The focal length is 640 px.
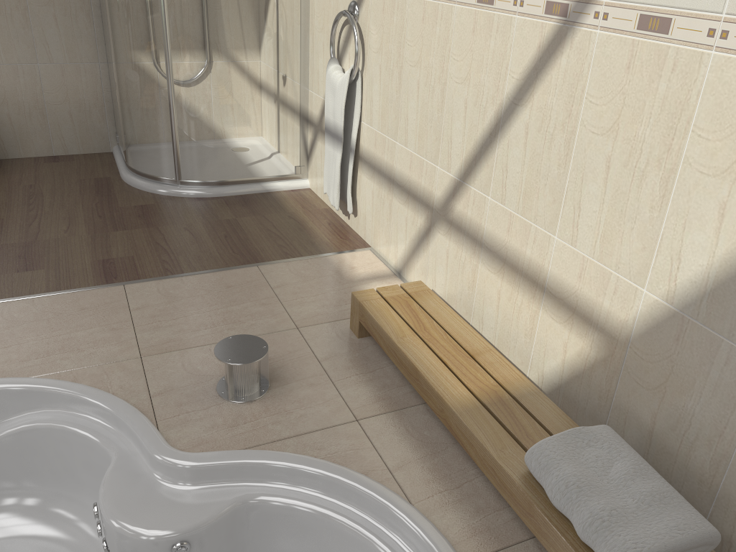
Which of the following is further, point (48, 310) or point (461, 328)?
point (48, 310)

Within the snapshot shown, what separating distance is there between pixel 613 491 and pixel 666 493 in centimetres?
10

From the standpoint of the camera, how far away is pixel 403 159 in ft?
7.73

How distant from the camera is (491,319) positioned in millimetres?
1980

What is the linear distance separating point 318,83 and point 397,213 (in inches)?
37.6

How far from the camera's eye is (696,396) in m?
1.32

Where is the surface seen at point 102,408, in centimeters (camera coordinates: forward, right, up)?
(171, -71, -36)

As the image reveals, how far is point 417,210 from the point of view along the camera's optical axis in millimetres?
2311

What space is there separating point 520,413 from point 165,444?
2.90 ft

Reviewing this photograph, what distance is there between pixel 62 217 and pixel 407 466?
6.79ft

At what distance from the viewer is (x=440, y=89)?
2.06 meters

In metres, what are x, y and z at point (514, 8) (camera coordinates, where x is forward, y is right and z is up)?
(1.67, 0.38, 0.70)

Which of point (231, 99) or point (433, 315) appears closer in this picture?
point (433, 315)

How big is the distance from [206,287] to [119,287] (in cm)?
31

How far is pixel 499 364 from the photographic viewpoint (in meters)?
1.76

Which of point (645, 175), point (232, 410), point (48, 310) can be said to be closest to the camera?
point (645, 175)

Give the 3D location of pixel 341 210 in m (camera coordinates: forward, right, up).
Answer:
(3.00, -0.12, 0.31)

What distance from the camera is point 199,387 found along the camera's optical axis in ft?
5.98

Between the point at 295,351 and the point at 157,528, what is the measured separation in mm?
702

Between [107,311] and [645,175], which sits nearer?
[645,175]

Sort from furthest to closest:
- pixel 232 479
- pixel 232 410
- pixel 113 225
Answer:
pixel 113 225
pixel 232 410
pixel 232 479

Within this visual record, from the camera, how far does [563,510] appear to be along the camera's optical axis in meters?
1.26

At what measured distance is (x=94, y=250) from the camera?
2570mm
